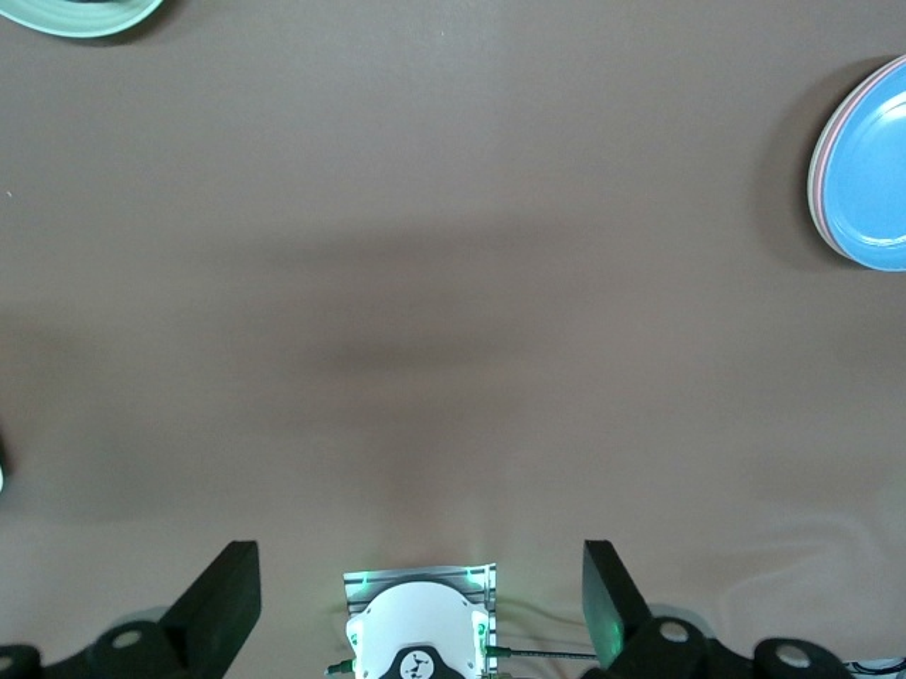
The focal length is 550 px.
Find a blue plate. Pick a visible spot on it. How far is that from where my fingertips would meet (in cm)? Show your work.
Where the fingertips would meet: pixel (423, 553), depth ~ 16.4 cm
Blue plate: pixel (876, 159), depth ~ 52.7 cm
Forward = object depth - fingertip depth = 52.7 - 16.4 = 36.3 cm
Right of the fingertips ~ 41.7 cm
Down from the fingertips ~ -24.3 cm
Total distance = sqrt(forward**2 + right**2 + down**2) = sqrt(36.3**2 + 41.7**2 + (-24.3)**2) = 60.4 cm
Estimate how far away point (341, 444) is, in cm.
61.4
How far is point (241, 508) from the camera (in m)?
0.637
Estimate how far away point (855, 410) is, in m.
0.654
